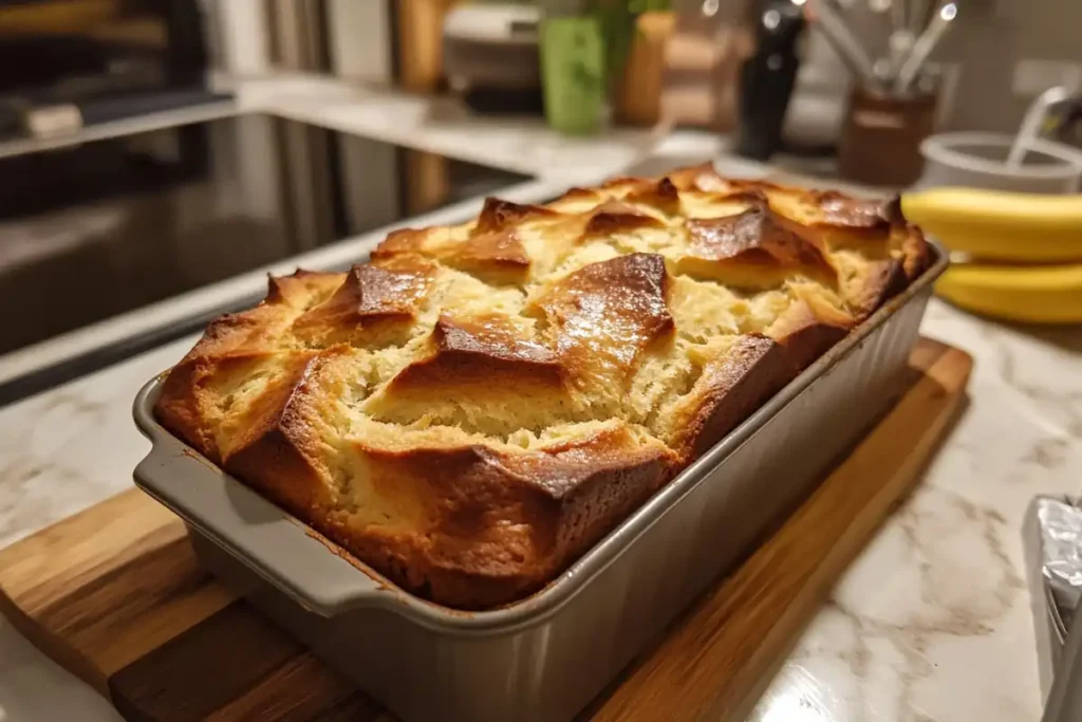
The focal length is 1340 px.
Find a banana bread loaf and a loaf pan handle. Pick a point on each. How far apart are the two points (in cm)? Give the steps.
Banana bread loaf: at (529, 366), depth ~ 33.0 cm
Loaf pan handle: at (249, 523), depth ~ 30.8 cm
Offset across the image ~ 7.4 cm
Depth offset = 33.0 - 30.8 = 2.2 cm
Distance = sqrt(offset across the image**2 + depth offset**2) = sqrt(7.4**2 + 2.2**2) = 7.7 cm
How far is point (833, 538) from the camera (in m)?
0.364
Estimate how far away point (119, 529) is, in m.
0.360
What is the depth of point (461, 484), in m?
0.310
